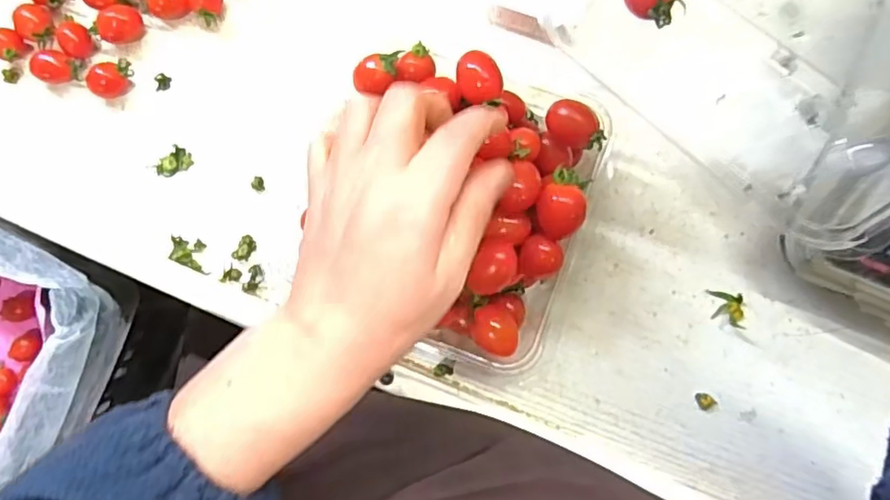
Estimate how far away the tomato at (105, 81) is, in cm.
42.3
